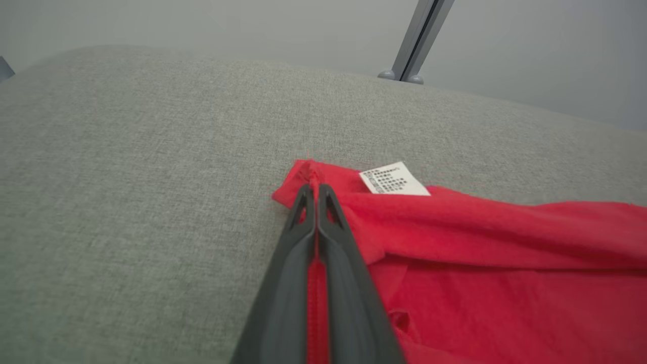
I'm trying to figure out if the spot at (477, 139) or the spot at (543, 57) is closer to the camera. Which? Reply in plain English. The spot at (477, 139) is closer.
how far is it the spot at (329, 39) to the spot at (543, 57)
Reply in plain English. ~47.2 centimetres
Any idea how far the spot at (197, 290) is from the spot at (534, 261)? Reply in plain English. 18.0 centimetres
Please tell me the depth of the spot at (197, 290) as seen from the camera. Reply in plain English. Approximately 12.1 centimetres.
If I'm looking through this camera, how far away is the spot at (534, 261)? Reply in plain English. Its depth is about 13.3 centimetres.
How far off is the spot at (143, 329) from whoever took this picture? Reply in plain English. Maybe 10.8 centimetres.
What's the z-distance of the spot at (329, 39) from the camera? Reply in plain English. 52.8 centimetres.
Is the spot at (301, 17) less than 29 centimetres out from the lens? Reply YES or NO. NO.
